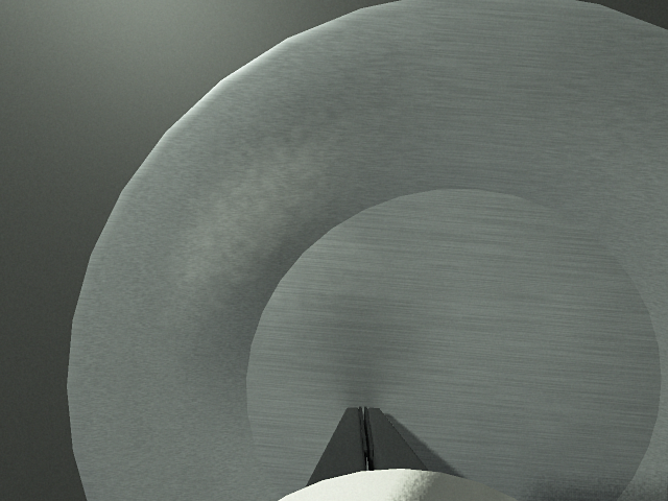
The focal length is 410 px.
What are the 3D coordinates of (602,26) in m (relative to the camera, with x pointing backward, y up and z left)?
(-0.112, 0.061, -0.073)

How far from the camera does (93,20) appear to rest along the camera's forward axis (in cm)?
13.3

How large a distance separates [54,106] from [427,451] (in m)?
0.174

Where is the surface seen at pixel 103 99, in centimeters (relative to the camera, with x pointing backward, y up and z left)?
(-13.6, 5.0, 7.6)

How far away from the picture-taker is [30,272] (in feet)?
0.474

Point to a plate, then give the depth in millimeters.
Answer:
[394,263], 137 millimeters

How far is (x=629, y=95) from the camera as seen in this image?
0.386ft

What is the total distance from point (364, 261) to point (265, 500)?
0.307ft

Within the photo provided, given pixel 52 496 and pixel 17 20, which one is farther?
pixel 52 496

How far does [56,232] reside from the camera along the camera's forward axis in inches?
5.60

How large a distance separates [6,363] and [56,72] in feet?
0.343

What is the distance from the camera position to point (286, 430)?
14.6 centimetres

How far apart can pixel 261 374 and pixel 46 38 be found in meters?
0.132

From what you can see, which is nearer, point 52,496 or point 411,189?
point 411,189

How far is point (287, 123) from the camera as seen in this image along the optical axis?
0.121m

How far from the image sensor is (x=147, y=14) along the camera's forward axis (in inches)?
5.21

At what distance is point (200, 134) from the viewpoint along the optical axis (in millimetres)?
118
